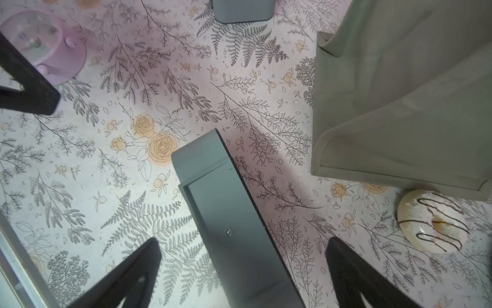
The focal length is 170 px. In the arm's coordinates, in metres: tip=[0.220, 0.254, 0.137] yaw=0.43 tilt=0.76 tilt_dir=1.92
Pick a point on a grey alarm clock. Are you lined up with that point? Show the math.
Grey alarm clock: at (226, 213)
Spot straight below the gripper: (241, 241)
Error right in the picture ≈ -0.011 m
Error up in the picture ≈ 0.017 m
Picture right, in the arm's axes = (cos(yaw), sin(yaw)) = (cos(0.43), sin(0.43)) = (0.909, 0.417)
Picture up, in the arm's axes = (-sin(yaw), cos(yaw)) = (-0.417, 0.909)
Move = error right · picture right + error up · picture up = -0.011 · (0.909, 0.417) + 0.017 · (-0.417, 0.909) = (-0.017, 0.011) m
Goal = tip + move = (0.220, 0.254) + (-0.017, 0.011) = (0.203, 0.265) m
Length of the move = √((-0.017)² + 0.011²) = 0.02025 m
Lined up (within 0.02 m)? 0.02025 ≥ 0.02, so no
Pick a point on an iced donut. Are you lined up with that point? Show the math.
Iced donut: at (433, 221)
Spot straight below the gripper: (241, 241)
Error right in the picture ≈ 0.247 m
Error up in the picture ≈ 0.007 m
Picture right, in the arm's axes = (cos(yaw), sin(yaw)) = (cos(0.43), sin(0.43)) = (0.909, 0.417)
Picture up, in the arm's axes = (-sin(yaw), cos(yaw)) = (-0.417, 0.909)
Move = error right · picture right + error up · picture up = 0.247 · (0.909, 0.417) + 0.007 · (-0.417, 0.909) = (0.222, 0.109) m
Goal = tip + move = (0.220, 0.254) + (0.222, 0.109) = (0.442, 0.363) m
Length of the move = √(0.222² + 0.109²) = 0.247 m
Lined up (within 0.02 m)? 0.247 ≥ 0.02, so no
